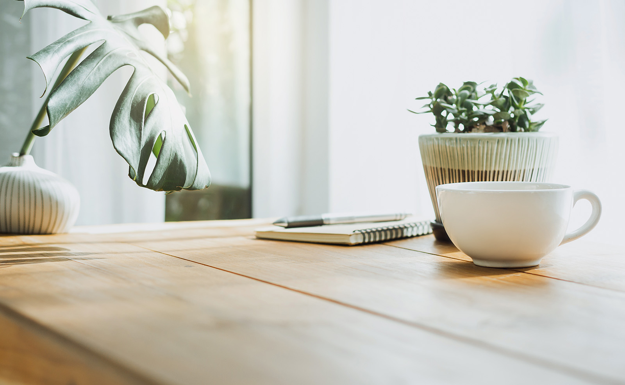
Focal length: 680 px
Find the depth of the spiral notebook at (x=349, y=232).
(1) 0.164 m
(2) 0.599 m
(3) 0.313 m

(2)

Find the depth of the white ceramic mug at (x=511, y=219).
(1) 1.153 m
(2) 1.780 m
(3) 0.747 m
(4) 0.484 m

(4)

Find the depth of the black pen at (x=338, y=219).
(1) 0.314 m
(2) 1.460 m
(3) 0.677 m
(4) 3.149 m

(3)

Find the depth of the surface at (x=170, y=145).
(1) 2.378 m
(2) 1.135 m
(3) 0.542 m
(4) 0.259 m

(3)

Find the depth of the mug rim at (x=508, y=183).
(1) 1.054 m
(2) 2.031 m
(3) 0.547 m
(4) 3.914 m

(3)

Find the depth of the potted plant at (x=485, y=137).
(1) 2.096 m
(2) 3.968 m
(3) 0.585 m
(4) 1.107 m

(3)

